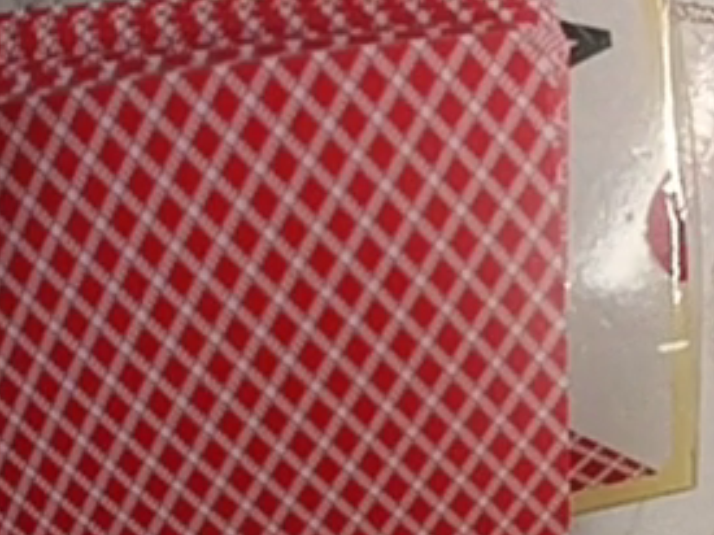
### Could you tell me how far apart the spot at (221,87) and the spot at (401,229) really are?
That's roughly 1.8 centimetres.

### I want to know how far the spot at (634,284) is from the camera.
It's about 9.0 centimetres away.

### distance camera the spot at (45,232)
That's 7.0 centimetres.

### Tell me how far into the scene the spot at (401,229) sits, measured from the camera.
7.1 centimetres.

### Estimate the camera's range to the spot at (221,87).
Somewhere near 6.7 centimetres.

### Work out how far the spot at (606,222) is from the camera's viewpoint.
The spot at (606,222) sits about 8.8 centimetres away.

